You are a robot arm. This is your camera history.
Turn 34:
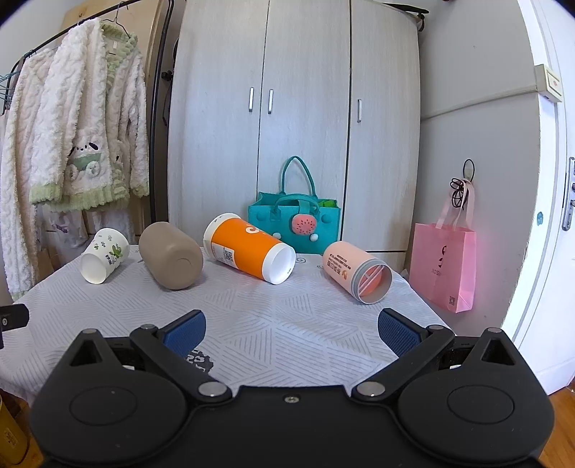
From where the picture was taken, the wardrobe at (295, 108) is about 92 centimetres away.
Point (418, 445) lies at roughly 4 centimetres from the camera.
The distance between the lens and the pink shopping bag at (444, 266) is 81 centimetres.
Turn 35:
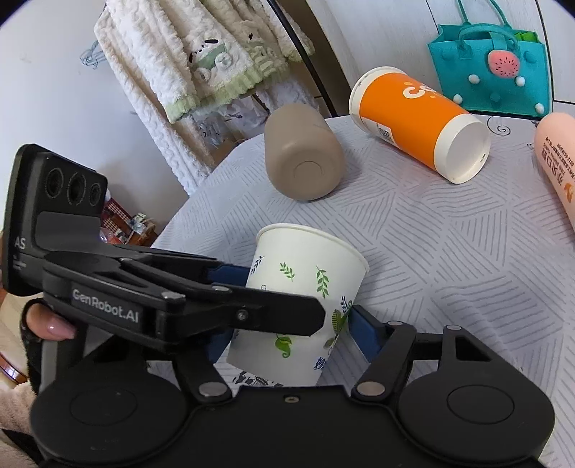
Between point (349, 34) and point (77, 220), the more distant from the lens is point (349, 34).
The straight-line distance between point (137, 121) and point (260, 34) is 91 centimetres.
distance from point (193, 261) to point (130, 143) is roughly 138 centimetres
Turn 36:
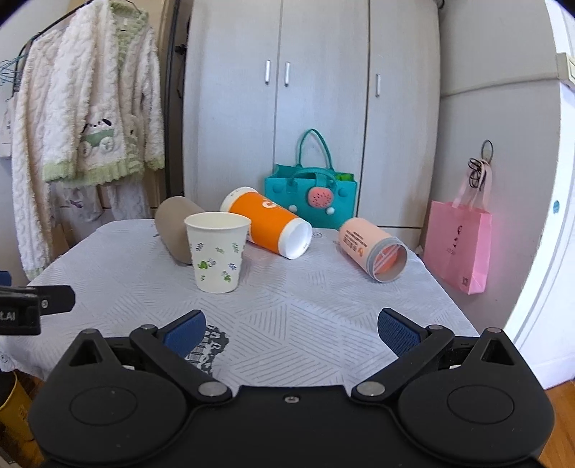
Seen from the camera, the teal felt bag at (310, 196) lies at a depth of 81 centimetres.
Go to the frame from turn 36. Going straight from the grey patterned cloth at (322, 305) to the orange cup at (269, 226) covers 14 centimetres.
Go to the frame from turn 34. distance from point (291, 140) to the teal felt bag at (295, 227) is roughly 37 centimetres
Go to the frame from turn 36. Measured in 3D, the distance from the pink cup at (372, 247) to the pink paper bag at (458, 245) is 65 centimetres.
